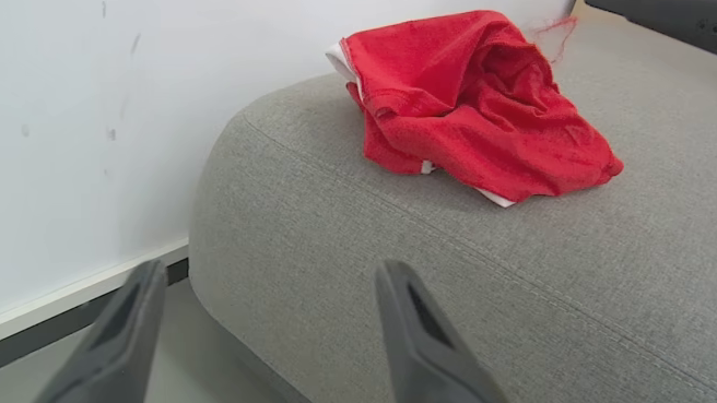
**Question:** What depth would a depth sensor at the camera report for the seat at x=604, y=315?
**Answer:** 14.2 inches

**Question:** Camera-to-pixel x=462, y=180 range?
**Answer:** 15.9 inches

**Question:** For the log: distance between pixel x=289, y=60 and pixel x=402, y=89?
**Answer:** 14.2 inches

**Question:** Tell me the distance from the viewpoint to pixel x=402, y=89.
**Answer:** 16.2 inches

